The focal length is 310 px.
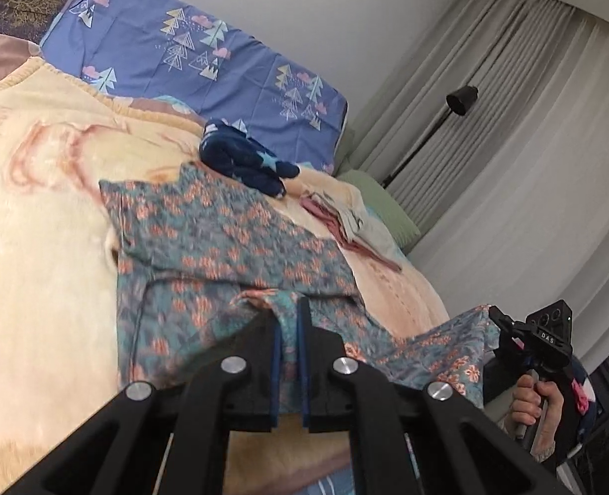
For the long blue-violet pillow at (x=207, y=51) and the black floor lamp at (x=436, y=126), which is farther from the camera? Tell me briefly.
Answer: The black floor lamp, it's more distant.
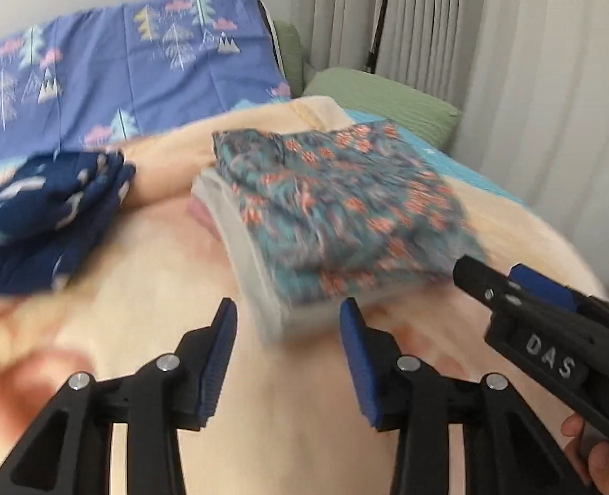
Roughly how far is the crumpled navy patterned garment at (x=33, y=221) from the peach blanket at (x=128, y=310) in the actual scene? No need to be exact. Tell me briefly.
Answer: Somewhere around 110 mm.
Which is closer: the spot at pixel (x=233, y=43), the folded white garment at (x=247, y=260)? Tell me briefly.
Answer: The folded white garment at (x=247, y=260) is in front.
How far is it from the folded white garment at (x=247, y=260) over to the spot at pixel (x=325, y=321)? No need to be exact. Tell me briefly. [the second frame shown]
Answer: About 67 mm, straight-line.
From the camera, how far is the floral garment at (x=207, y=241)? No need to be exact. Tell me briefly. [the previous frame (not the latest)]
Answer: Roughly 402 mm from the viewpoint.
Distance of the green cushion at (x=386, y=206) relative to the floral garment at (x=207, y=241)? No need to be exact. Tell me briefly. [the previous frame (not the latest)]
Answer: Approximately 1182 mm.
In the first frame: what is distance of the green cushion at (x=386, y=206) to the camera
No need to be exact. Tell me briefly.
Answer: Estimated at 1441 mm.
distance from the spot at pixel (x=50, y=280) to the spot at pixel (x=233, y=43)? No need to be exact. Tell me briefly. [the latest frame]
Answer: roughly 983 mm
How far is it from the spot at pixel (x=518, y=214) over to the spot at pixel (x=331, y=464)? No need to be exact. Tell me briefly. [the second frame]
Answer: It comes to 438 mm.
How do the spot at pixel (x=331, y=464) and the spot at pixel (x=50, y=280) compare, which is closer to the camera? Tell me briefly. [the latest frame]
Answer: The spot at pixel (x=331, y=464) is nearer.
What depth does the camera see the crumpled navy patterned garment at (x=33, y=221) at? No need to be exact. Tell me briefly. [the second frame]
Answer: Estimated at 171 mm.
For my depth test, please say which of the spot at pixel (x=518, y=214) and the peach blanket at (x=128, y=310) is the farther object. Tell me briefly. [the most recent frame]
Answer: The spot at pixel (x=518, y=214) lies farther out.
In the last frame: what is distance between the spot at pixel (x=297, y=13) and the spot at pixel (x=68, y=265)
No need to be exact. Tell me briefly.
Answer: ~1472 mm
